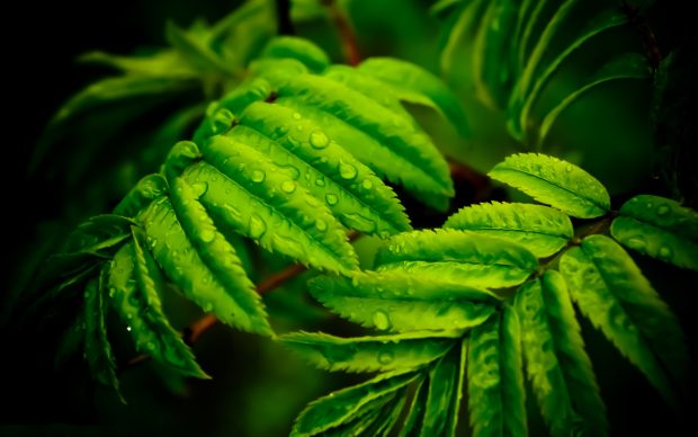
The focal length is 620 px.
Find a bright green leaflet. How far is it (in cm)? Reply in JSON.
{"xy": [403, 302], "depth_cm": 12.0}
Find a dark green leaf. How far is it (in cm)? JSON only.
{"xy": [627, 311], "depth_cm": 11.1}
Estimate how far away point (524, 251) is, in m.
0.122
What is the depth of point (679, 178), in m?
0.126
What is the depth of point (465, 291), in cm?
12.0
